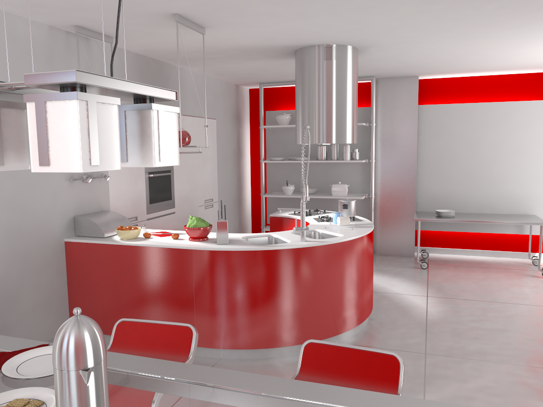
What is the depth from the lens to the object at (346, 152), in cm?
662.8
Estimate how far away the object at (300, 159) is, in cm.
687.5
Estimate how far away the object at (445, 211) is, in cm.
631.0
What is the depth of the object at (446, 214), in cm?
631.3
